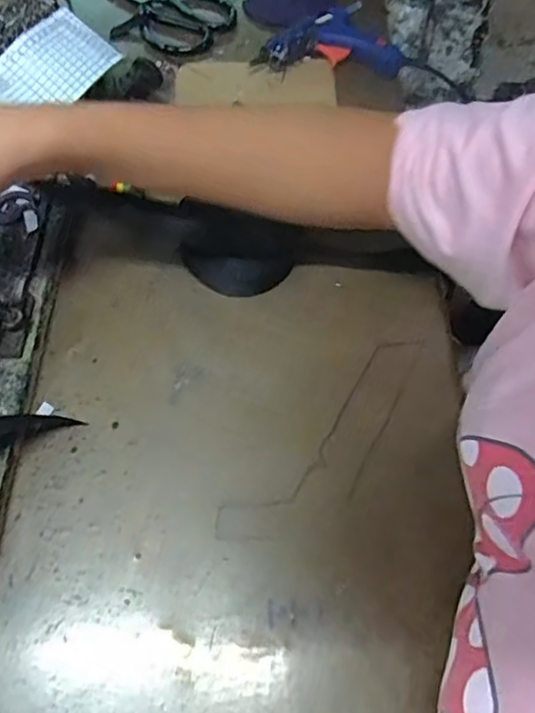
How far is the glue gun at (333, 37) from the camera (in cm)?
58.3
